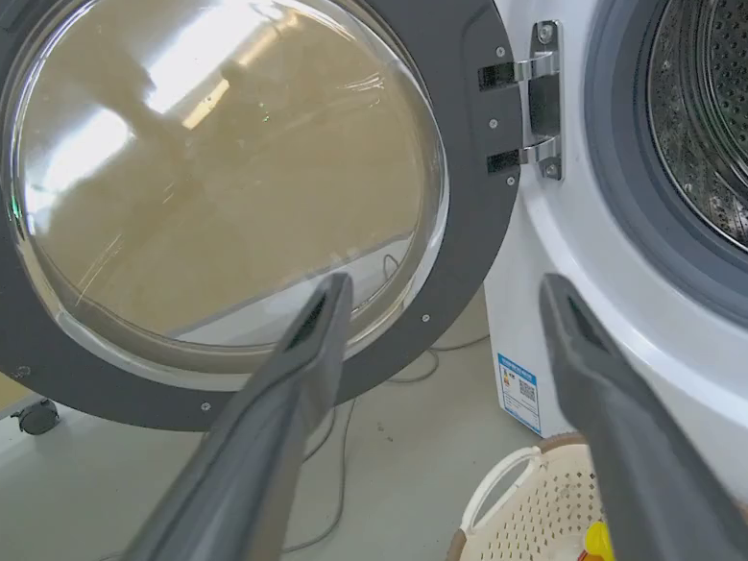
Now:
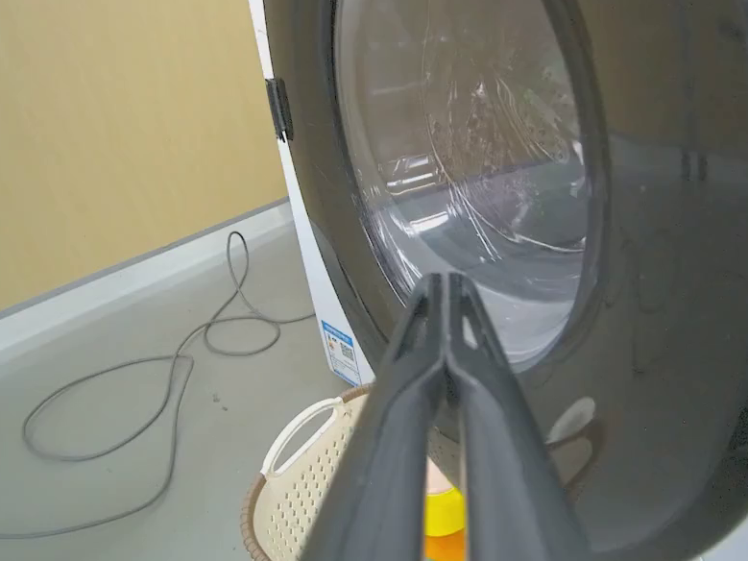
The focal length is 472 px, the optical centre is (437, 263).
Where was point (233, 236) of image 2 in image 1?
[387, 259]
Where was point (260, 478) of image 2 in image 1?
[461, 536]
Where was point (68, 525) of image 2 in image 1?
hidden
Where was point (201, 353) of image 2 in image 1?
hidden
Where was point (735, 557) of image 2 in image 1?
out of view
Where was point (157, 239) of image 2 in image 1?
hidden
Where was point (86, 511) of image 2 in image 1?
hidden
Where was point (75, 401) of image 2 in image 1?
hidden
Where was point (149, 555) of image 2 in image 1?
out of view
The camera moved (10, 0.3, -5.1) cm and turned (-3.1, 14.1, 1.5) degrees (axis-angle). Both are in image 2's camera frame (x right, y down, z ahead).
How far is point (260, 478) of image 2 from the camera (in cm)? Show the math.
Same point in image 1: (461, 536)
Lens distortion: small
Corrected for the turn = (461, 536) rotated by (3.1, -14.1, -1.5) degrees = (351, 508)
Disparity in x = 351 - 260 = 91 px
Pixels from centre = 351 - 437 = -86 px
Depth = (focal length * move right - pixels from centre * move ahead) / disparity = (472 * 10 - (-86) * (-5.1)) / 91 = (4720 - 438.6) / 91 = 4281.4 / 91 = 47.0 cm
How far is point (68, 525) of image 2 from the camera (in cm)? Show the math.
Same point in image 1: hidden, so can't triangulate
Estimated depth ≈ 60.0 cm
